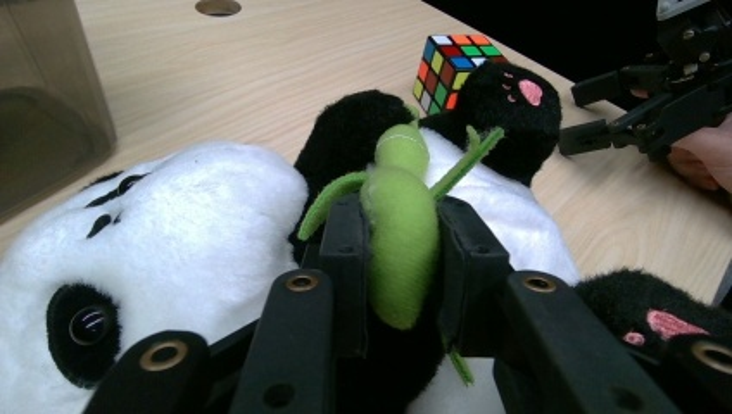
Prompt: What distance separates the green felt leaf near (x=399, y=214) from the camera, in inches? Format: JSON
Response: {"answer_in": 3.6}

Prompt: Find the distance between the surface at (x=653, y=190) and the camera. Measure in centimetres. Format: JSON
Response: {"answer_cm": 31.6}

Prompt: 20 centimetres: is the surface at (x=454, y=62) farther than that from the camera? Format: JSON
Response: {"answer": true}

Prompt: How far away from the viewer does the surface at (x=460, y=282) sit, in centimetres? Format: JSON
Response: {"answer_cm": 7.7}

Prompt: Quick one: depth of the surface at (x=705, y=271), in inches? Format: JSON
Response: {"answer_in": 10.3}

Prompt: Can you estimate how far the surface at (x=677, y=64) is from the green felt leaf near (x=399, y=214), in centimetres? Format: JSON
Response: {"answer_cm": 32.0}

